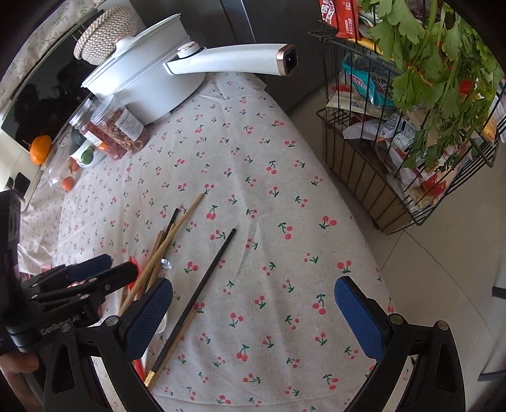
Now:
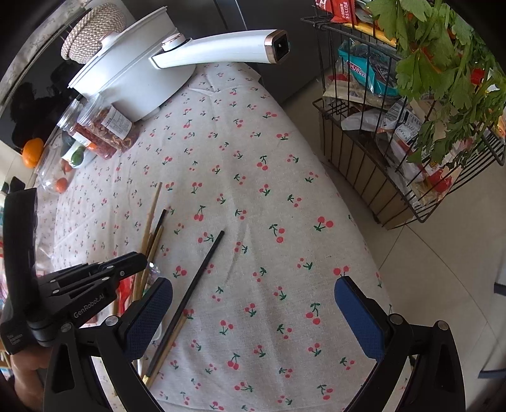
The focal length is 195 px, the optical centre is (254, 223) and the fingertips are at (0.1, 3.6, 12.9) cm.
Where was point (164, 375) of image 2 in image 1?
[170, 370]
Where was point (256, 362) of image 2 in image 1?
[265, 353]
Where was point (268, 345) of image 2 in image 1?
[276, 336]
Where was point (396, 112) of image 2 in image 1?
[394, 121]
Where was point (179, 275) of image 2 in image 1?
[191, 270]
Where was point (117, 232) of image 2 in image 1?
[127, 230]
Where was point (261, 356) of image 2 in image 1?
[270, 346]
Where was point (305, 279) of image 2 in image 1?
[312, 272]
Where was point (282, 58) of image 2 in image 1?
[291, 71]
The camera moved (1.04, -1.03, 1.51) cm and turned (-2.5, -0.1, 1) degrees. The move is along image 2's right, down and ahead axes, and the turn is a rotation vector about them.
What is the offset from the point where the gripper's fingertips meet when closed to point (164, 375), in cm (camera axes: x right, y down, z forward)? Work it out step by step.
In image 1: (170, 370)
Lens distortion: too large to triangulate
Depth ≈ 15.7 cm
Right of the camera ≈ -10.5 cm
Down from the camera ≈ 17.7 cm
From the fingertips = (right, down, depth) - fingertips = (-10.5, 17.7, 15.7) - (0.1, 3.6, 12.9) = (-10.6, 14.1, 2.8) cm
Would closing now pinch that exact spot? no
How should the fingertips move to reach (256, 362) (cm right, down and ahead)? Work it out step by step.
In image 1: (265, 353)
Lens distortion: too large to triangulate
Depth ≈ 14.1 cm
Right of the camera ≈ 0.2 cm
Down from the camera ≈ 12.3 cm
From the fingertips = (right, down, depth) - fingertips = (0.2, 12.3, 14.1) - (0.1, 3.6, 12.9) = (0.1, 8.7, 1.2) cm
Would closing now pinch that exact spot? no
